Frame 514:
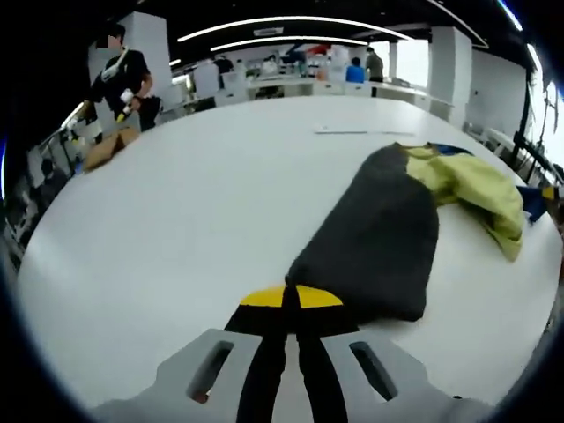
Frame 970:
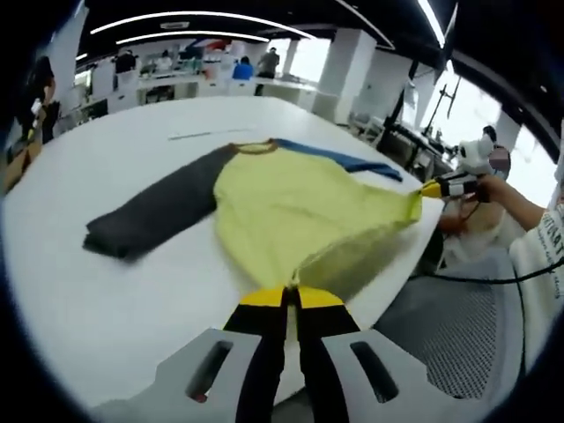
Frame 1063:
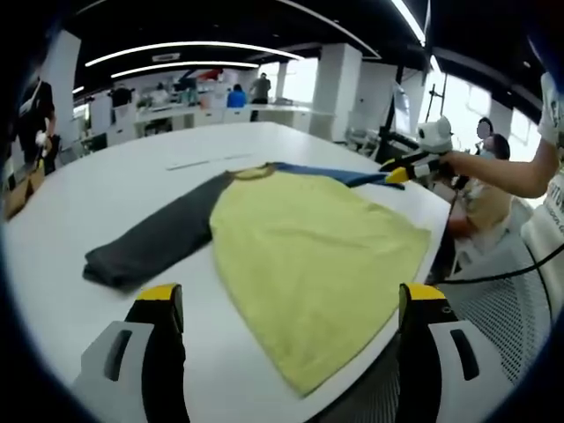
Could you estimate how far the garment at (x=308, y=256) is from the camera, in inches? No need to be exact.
about 10 inches
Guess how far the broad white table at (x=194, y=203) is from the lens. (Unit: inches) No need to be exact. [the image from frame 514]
about 9 inches
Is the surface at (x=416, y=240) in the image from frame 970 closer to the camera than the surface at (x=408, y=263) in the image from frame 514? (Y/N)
N
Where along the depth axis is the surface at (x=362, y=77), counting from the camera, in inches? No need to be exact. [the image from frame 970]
about 137 inches
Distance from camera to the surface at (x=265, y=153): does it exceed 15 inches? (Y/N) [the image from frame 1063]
Y
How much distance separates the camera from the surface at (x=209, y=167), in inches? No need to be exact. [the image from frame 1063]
about 18 inches
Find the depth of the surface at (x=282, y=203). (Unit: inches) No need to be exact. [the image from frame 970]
about 12 inches
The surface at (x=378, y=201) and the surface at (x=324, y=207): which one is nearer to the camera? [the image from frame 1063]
the surface at (x=324, y=207)
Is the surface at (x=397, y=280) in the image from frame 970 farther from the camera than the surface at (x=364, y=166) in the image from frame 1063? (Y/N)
N
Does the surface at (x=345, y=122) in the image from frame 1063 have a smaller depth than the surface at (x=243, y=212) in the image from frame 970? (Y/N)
N
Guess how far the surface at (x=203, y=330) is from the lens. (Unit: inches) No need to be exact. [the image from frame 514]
about 4 inches
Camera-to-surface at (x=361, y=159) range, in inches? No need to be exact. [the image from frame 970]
about 22 inches
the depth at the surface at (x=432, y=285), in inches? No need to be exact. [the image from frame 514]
about 5 inches
